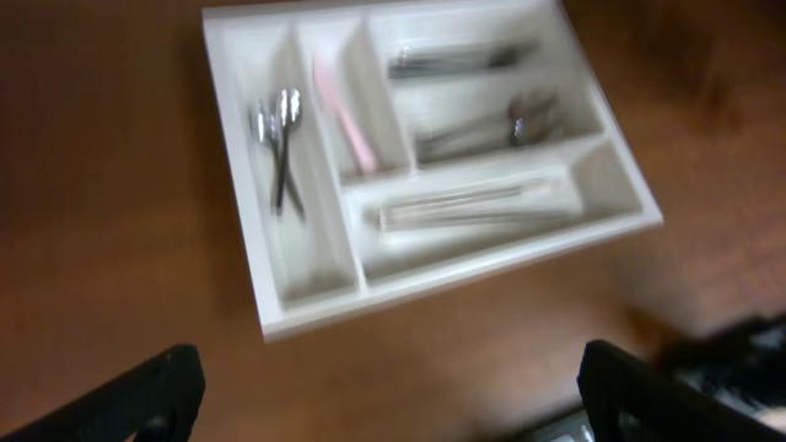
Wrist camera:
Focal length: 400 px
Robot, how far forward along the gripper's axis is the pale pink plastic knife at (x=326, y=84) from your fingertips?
For the fingertips to be even with the pale pink plastic knife at (x=326, y=84), the arm must advance 42.0 cm.
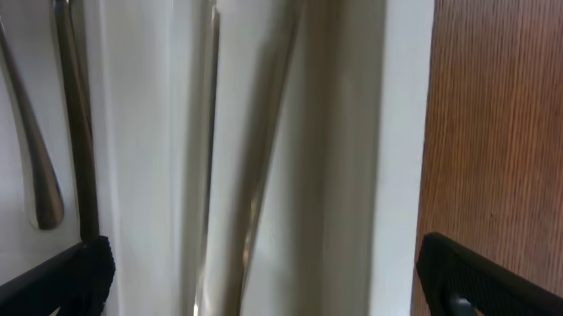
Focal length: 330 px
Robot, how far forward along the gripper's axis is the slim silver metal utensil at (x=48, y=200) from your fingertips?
For the fingertips to be even with the slim silver metal utensil at (x=48, y=200), the arm must advance 6.3 cm.
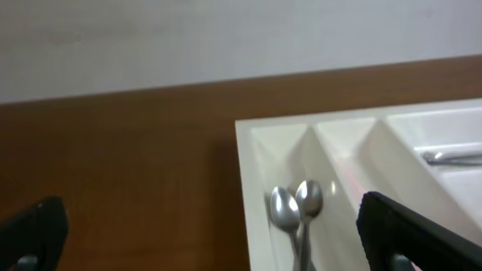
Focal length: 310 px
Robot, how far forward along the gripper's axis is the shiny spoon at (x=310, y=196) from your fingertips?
For the fingertips to be even with the shiny spoon at (x=310, y=196), the arm must advance 16.3 cm.
